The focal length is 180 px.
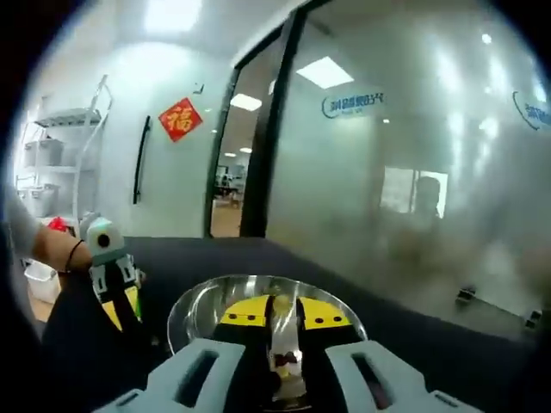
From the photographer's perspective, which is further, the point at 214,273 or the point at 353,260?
the point at 353,260

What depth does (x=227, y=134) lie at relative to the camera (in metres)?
1.555

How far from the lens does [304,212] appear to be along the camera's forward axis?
2.205 feet

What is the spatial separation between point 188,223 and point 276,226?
113.9 cm

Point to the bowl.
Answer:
(194, 311)

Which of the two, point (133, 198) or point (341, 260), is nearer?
point (341, 260)

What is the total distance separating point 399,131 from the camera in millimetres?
380

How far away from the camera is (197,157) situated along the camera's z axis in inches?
58.90

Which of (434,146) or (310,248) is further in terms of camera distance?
(310,248)

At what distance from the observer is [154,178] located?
1.331 meters

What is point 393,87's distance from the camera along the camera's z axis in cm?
36.6

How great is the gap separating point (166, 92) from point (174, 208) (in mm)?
1165

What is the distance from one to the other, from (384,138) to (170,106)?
178.1 cm

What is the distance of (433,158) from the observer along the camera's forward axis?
12.44 inches

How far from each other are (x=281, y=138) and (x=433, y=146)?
62.5 cm

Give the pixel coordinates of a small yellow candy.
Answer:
(279,301)

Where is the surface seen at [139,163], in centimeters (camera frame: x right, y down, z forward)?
(-131.1, -43.3, 123.6)

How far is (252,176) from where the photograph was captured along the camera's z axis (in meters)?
0.859

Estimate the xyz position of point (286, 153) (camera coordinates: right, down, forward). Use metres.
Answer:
(0.011, -0.248, 0.756)
